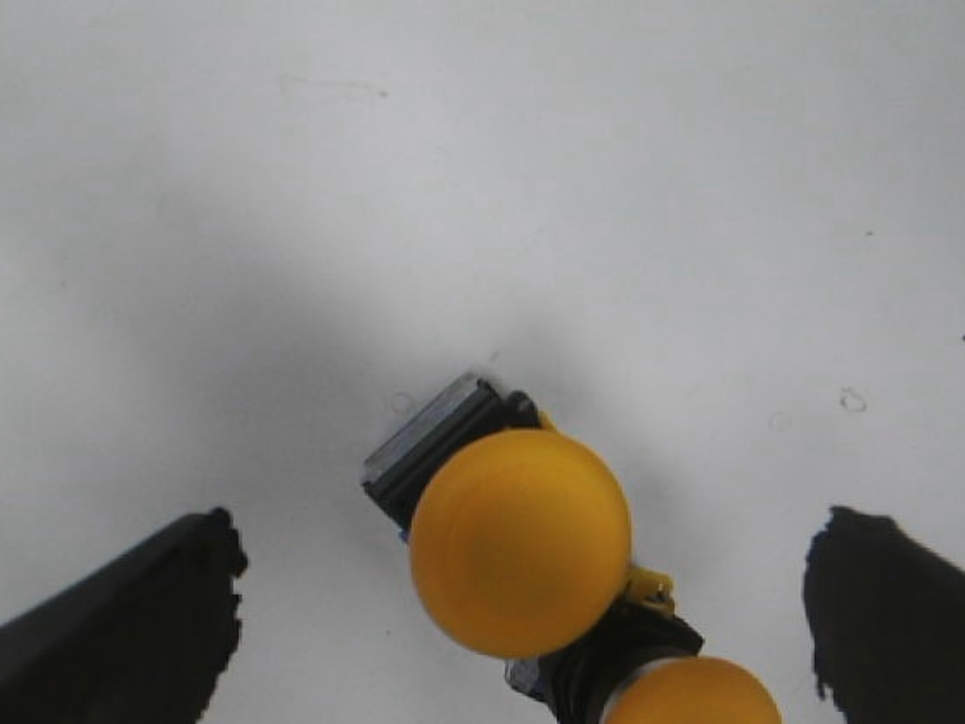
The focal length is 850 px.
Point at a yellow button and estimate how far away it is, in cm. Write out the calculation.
Location: (519, 527)
Endpoints: (520, 431), (520, 657)
Size in pixels = 657 − 431 = 226 px
Physical size ≈ 3.8 cm
Depth = focal length × physical size ÷ size in pixels = 850 × 3.8 ÷ 226 = 14.3 cm
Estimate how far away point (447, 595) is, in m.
0.140
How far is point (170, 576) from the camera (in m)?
0.090
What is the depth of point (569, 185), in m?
0.217
